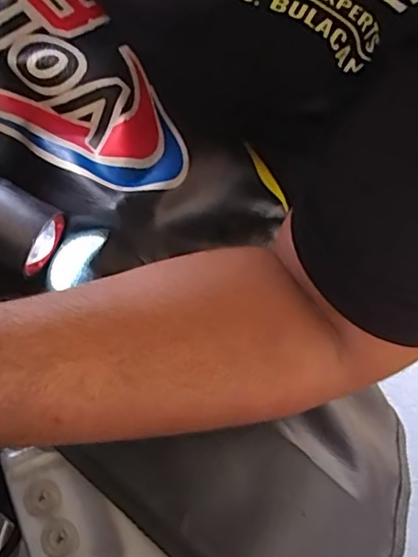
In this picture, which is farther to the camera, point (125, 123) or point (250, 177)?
point (250, 177)

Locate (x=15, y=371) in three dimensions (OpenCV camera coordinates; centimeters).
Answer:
(-7.7, 3.7, 21.1)

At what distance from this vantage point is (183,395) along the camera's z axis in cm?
23.4

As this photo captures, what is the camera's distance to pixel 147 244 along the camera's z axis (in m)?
0.31

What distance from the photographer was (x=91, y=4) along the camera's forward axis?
342 mm

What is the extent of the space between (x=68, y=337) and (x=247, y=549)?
5.91 inches

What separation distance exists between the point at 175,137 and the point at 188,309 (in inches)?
5.66

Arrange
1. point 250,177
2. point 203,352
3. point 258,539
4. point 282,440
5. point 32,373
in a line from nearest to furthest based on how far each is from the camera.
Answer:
point 32,373 < point 203,352 < point 258,539 < point 282,440 < point 250,177

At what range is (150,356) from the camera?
0.23 meters

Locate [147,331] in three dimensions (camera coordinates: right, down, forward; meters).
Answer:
(-0.027, 0.023, 0.234)

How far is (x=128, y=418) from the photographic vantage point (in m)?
0.23

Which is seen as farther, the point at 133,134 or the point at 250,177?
the point at 250,177

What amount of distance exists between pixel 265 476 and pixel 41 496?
0.13 metres

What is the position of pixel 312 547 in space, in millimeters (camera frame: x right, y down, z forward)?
(55, 144, 291)

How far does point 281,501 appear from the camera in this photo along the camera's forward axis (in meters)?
0.29

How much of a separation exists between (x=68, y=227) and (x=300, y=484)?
200 millimetres

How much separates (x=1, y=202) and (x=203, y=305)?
135mm

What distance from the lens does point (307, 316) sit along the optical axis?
252 millimetres

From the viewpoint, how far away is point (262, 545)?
0.28 meters

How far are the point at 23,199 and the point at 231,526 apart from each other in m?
0.21

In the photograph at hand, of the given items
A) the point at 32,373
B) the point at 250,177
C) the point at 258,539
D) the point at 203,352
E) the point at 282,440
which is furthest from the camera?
the point at 250,177

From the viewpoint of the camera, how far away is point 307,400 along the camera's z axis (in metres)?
0.26
